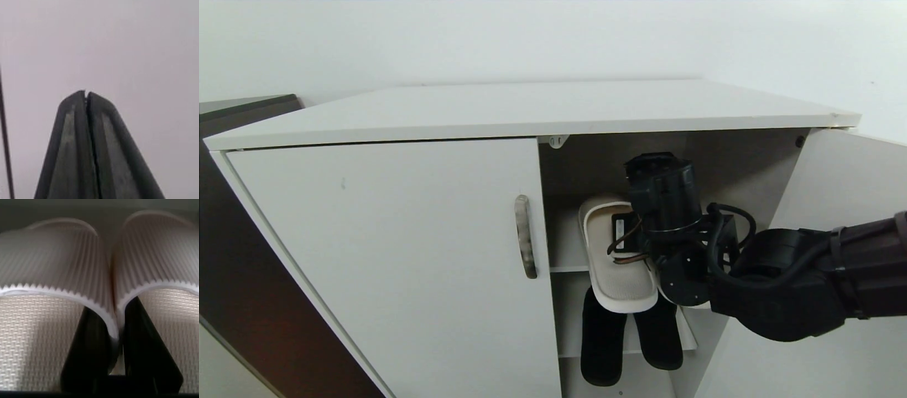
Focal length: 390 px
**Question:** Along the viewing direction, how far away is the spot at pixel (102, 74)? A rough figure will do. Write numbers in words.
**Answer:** two hundred forty-nine millimetres

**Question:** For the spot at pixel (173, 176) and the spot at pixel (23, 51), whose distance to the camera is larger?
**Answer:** the spot at pixel (173, 176)

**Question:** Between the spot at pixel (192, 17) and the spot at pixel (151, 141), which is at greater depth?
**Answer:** the spot at pixel (151, 141)

